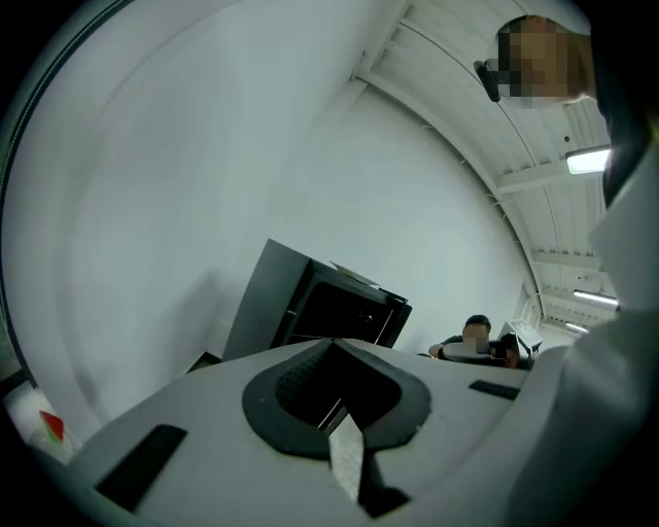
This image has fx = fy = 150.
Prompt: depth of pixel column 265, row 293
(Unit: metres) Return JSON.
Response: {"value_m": 0.362}

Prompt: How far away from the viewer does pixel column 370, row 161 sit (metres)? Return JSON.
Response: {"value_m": 1.034}

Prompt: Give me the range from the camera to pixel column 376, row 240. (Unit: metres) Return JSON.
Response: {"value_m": 1.114}

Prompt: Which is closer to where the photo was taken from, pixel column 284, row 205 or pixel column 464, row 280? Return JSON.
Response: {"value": "pixel column 284, row 205"}

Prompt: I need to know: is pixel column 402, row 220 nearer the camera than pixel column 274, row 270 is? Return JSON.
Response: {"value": false}

